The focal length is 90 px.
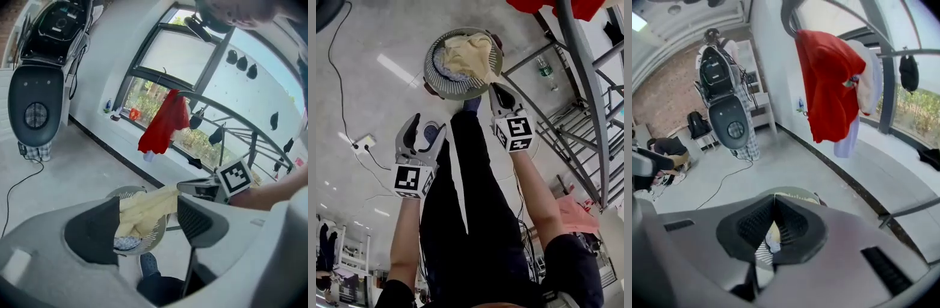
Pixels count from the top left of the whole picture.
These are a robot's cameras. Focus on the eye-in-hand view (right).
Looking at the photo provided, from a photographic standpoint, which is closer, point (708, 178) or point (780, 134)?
point (708, 178)

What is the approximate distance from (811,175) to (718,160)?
1.399 meters

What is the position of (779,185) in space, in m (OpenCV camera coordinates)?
(-0.052, 0.276, 0.768)

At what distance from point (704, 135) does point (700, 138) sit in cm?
10.6

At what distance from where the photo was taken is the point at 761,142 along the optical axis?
149.1 cm

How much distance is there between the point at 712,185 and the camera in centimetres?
83.5

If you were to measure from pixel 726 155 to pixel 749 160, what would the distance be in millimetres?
574

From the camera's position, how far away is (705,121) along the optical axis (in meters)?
1.376

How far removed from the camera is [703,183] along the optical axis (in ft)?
2.856

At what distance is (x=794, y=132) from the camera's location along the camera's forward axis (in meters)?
1.288

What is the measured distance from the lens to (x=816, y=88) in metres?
0.221

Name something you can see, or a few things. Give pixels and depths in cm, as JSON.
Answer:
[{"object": "red garment", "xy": [828, 90], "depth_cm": 20.3}]

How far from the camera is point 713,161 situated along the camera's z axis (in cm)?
124.8

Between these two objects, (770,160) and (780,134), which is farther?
(780,134)

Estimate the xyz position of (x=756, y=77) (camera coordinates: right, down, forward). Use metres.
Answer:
(-0.525, -1.434, 1.335)

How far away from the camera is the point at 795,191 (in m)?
0.403

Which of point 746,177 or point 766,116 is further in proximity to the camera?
point 766,116

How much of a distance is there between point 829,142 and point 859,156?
0.269 metres
